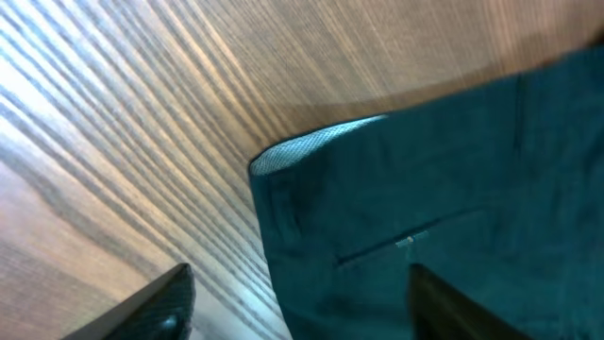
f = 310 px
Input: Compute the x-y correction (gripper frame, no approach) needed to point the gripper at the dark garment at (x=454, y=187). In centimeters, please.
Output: It's 10.6 cm to the right and 3.1 cm down.
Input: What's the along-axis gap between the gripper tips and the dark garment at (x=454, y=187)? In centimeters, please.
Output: About 11.4 cm, forward only.
